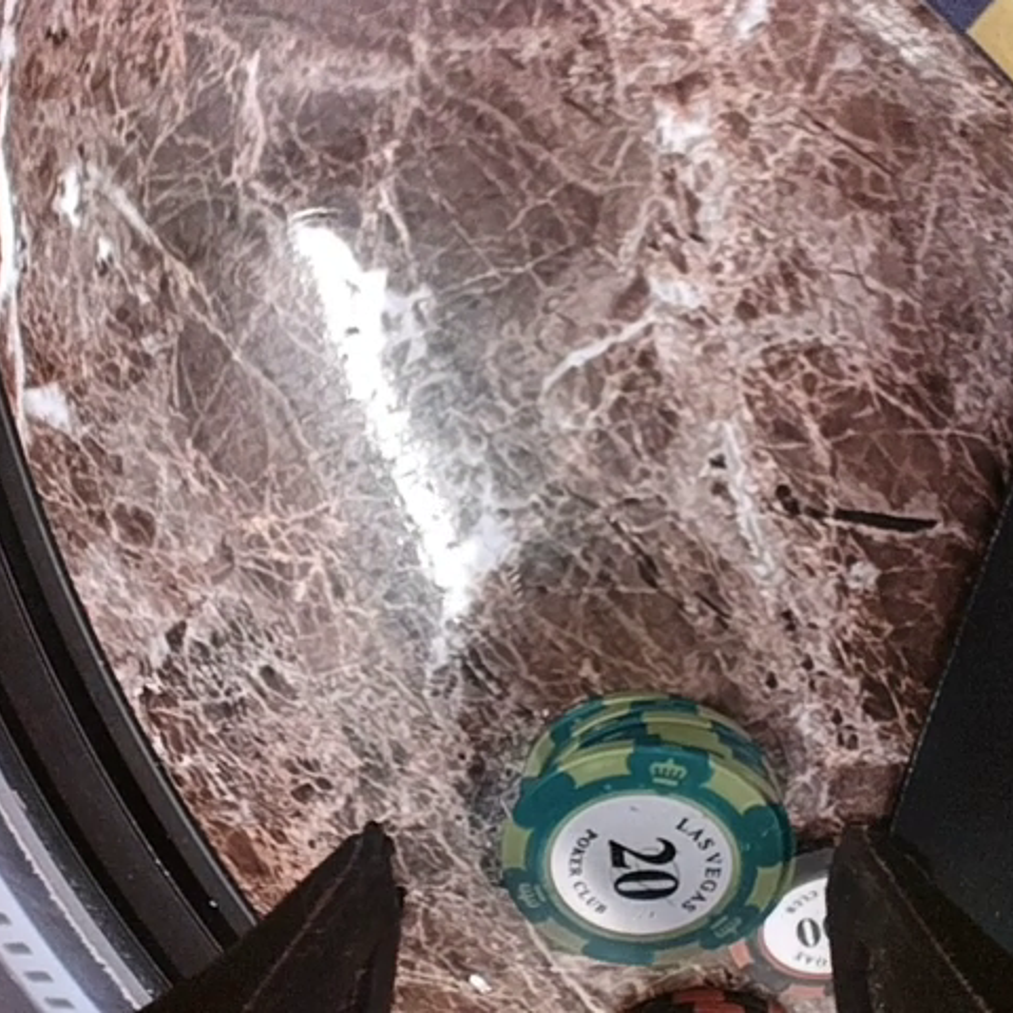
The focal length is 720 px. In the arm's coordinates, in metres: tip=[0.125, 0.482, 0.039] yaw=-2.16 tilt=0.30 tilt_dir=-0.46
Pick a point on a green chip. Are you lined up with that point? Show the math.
Green chip: pixel (646, 853)
Where the gripper would land: (614, 874)
Gap right in the picture ≈ 0.004 m
Gap up in the picture ≈ 0.004 m
Picture right, in the arm's axes = (cos(yaw), sin(yaw)) = (cos(-2.16), sin(-2.16)) = (-0.556, -0.831)
Picture up, in the arm's axes = (-sin(yaw), cos(yaw)) = (0.831, -0.556)
Move = gap right × picture right + gap up × picture up = 0.004 × (-0.556, -0.831) + 0.004 × (0.831, -0.556) = (0.001, -0.006) m
Target = tip + move = (0.125, 0.482) + (0.001, -0.006) = (0.126, 0.476) m
Distance to move = √(0.001² + (-0.006)²) = 0.006 m
Lined up (within 0.02 m)? 0.006 < 0.02, so yes
